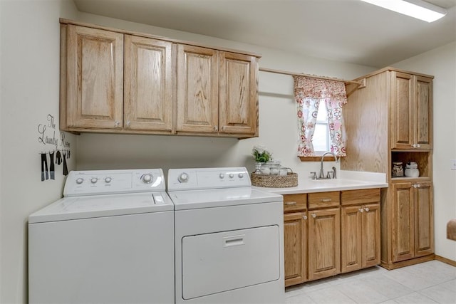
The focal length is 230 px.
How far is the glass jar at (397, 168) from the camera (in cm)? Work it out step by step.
Edge pixels: (398, 161), (398, 176)
True size ≈ 18.6 cm
Apparent size = 176 - 161 = 15 px
Depth = focal length * true size / apparent size = 230 * 18.6 / 15 = 285.2 cm
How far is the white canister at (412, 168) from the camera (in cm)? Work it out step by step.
Edge pixels: (412, 161), (412, 177)
True size ≈ 19.7 cm
Apparent size = 177 - 161 = 16 px
Depth = focal length * true size / apparent size = 230 * 19.7 / 16 = 283.2 cm
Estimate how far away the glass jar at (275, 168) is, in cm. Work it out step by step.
Edge pixels: (273, 159), (273, 174)
True size ≈ 15.8 cm
Apparent size = 174 - 159 = 15 px
Depth = focal length * true size / apparent size = 230 * 15.8 / 15 = 242.3 cm
